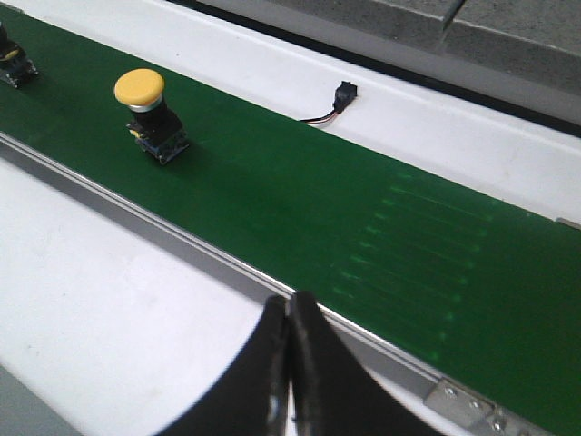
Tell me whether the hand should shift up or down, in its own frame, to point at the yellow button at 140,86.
up
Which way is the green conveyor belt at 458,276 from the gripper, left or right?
right
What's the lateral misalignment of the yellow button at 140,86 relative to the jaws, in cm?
left: 11.6 cm
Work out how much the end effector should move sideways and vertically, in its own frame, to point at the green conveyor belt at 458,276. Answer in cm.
right: 11.6 cm; down: 8.6 cm
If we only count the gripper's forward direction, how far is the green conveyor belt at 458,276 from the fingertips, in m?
0.183 m
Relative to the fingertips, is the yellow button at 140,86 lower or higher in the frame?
higher
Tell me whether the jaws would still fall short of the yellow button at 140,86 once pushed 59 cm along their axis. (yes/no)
no
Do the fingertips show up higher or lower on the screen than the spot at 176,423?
higher
